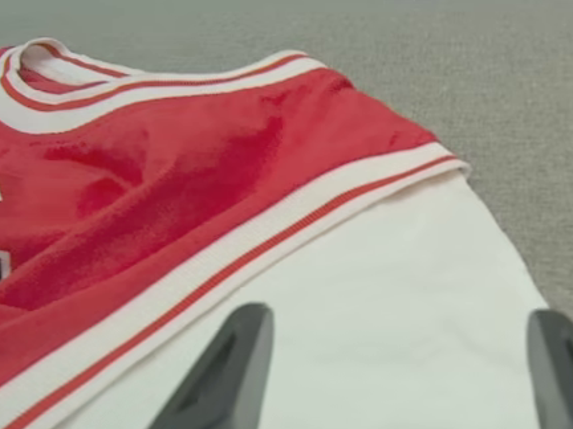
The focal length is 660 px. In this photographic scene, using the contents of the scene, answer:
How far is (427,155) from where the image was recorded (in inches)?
7.99

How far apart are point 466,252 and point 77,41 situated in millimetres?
264

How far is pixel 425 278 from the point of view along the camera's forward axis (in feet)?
0.549

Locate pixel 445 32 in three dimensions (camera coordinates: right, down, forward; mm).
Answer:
(74, -86, 308)

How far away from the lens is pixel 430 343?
6.00 inches

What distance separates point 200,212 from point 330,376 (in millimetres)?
69

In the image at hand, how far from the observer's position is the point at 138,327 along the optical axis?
0.168 metres

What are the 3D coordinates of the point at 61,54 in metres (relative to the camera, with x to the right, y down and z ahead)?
(-0.101, -0.072, 0.331)

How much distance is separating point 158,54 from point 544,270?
225 millimetres

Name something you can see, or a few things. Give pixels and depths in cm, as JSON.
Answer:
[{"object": "white sleeve", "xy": [369, 419], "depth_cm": 14.1}]

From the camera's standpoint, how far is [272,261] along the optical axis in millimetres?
178

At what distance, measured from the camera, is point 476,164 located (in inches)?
8.24

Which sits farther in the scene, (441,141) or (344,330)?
(441,141)

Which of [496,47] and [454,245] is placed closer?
[454,245]

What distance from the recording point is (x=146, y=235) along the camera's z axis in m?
0.189

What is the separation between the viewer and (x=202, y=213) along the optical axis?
0.198 meters

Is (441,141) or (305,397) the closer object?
(305,397)

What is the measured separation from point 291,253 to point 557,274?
7.3cm
